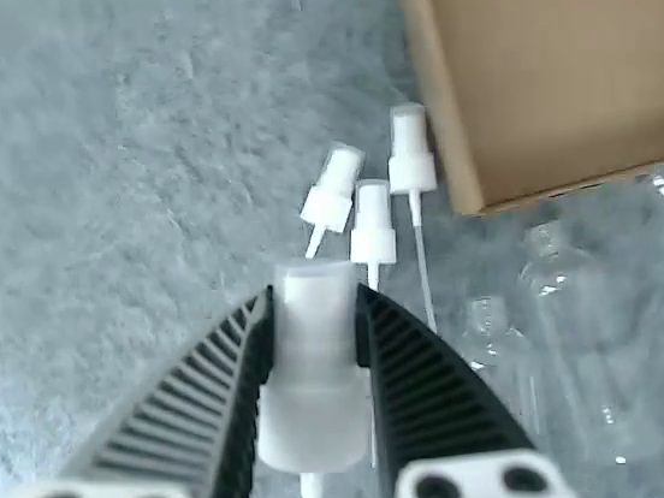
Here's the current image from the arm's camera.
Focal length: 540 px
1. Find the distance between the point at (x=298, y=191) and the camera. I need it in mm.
approx. 285 mm
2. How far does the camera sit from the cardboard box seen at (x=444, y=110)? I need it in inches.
approx. 9.6 in
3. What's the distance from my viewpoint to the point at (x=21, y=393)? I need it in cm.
approx. 30.6 cm
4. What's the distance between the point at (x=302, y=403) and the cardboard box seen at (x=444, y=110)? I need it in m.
approx. 0.162 m
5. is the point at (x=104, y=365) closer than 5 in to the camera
no
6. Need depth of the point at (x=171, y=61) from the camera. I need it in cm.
approx. 29.0 cm
